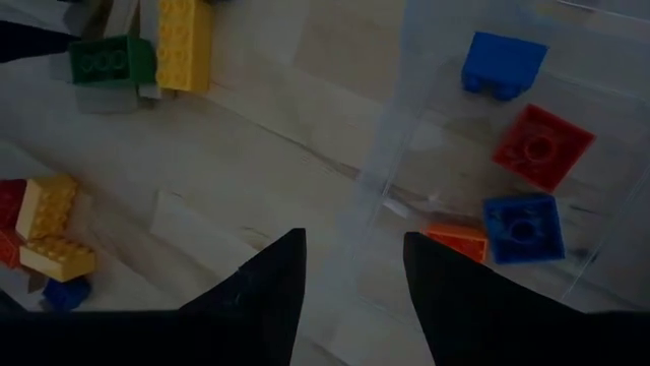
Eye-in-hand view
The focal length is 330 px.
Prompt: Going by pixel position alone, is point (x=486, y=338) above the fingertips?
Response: no

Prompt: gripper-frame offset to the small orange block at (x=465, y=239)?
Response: right by 6.4 cm, down by 3.4 cm, forward by 6.0 cm

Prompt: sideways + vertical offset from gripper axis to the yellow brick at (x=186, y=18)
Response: left by 11.0 cm, up by 8.4 cm

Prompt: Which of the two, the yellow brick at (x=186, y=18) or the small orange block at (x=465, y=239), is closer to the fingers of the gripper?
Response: the small orange block

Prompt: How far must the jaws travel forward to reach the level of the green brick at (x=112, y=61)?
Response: 15.8 cm

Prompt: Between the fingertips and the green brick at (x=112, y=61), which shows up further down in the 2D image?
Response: the fingertips

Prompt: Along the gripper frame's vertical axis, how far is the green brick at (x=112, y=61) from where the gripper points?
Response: up by 5.6 cm

